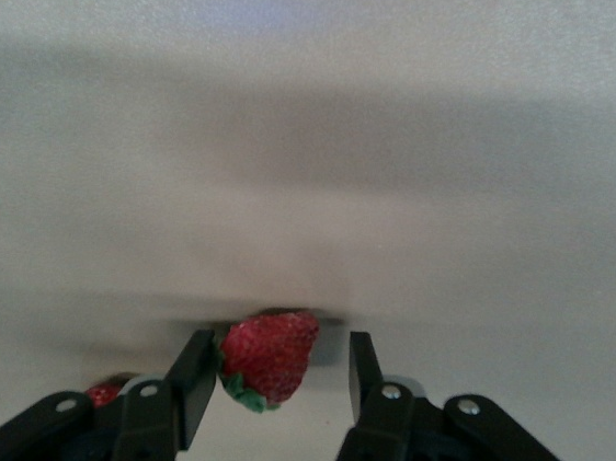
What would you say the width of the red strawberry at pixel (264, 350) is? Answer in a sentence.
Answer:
The estimated width of the red strawberry at pixel (264, 350) is 1.2 inches.
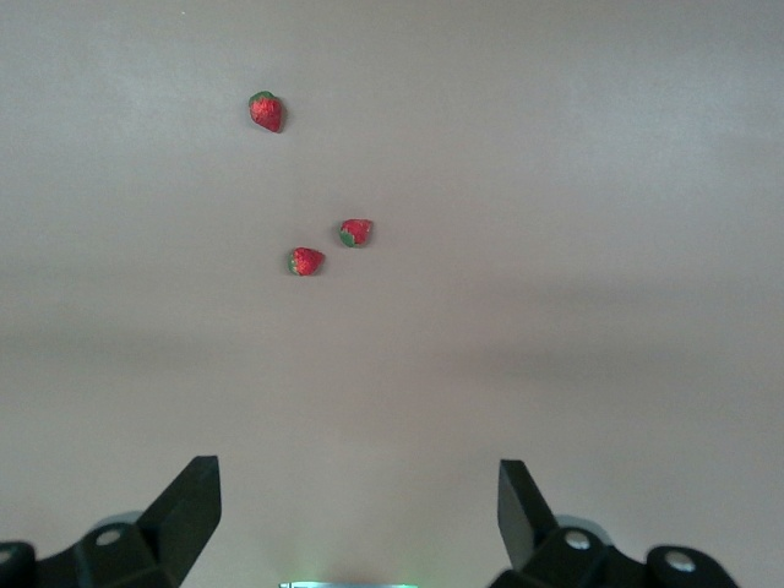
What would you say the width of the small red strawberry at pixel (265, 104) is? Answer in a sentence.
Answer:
The estimated width of the small red strawberry at pixel (265, 104) is 1.3 inches.
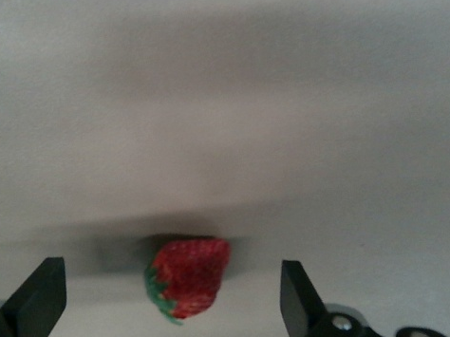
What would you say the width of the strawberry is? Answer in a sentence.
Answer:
The estimated width of the strawberry is 1.2 inches.
